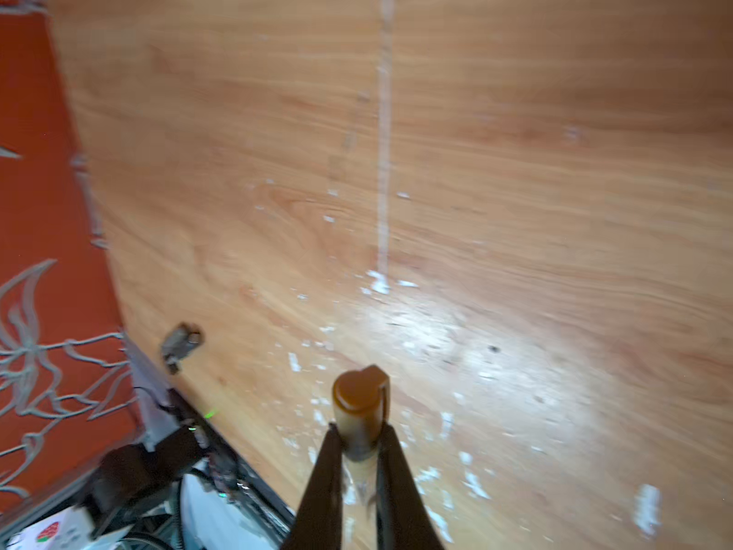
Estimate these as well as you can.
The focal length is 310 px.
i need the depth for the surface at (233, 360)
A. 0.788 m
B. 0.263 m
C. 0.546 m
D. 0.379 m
D
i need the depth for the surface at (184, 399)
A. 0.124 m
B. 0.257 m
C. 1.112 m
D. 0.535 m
D
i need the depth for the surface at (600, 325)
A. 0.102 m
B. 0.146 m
B
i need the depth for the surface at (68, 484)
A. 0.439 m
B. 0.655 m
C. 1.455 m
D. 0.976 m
B
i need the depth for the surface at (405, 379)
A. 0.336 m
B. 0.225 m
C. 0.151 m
B
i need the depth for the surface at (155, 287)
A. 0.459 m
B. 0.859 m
A
